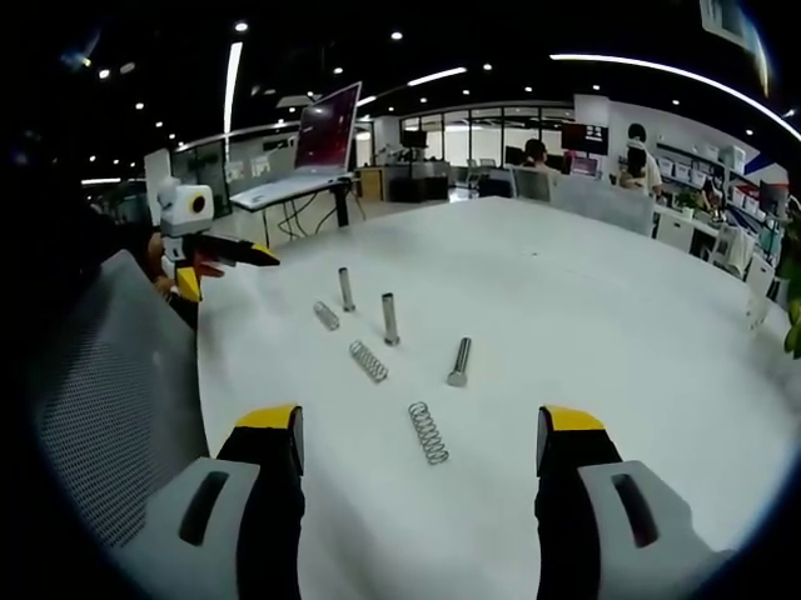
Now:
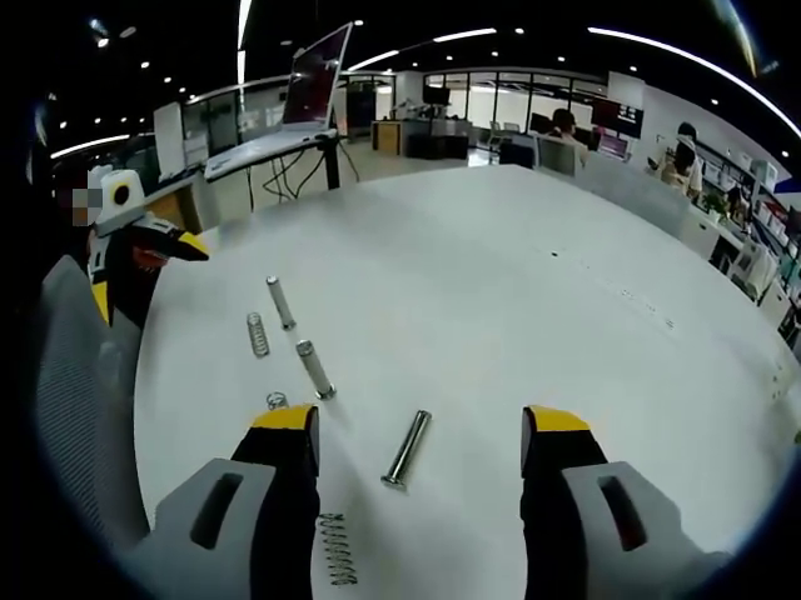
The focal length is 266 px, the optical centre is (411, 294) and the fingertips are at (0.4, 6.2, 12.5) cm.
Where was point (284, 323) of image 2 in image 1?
[347, 307]
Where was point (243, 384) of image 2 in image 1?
[320, 359]
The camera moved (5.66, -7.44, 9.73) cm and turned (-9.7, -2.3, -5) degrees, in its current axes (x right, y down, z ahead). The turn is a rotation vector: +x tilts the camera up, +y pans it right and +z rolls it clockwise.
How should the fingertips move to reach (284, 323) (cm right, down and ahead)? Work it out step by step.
Match in image 1: (347, 307)
Lens distortion: too large to triangulate
Depth ≈ 24.0 cm
Right of the camera ≈ -12.5 cm
Down from the camera ≈ 2.8 cm
Offset = (right, down, depth) - fingertips = (-12.5, 2.8, 24.0) - (0.4, 6.2, 12.5) = (-12.9, -3.4, 11.5) cm
Is that point where the fingertips would close? no
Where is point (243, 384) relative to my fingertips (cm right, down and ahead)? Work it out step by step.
Match in image 1: (320, 359)
Lens distortion: too large to triangulate
Depth ≈ 18.9 cm
Right of the camera ≈ -14.7 cm
Down from the camera ≈ 7.9 cm
Offset = (right, down, depth) - fingertips = (-14.7, 7.9, 18.9) - (0.4, 6.2, 12.5) = (-15.1, 1.7, 6.4) cm
Is that point where the fingertips would close? no
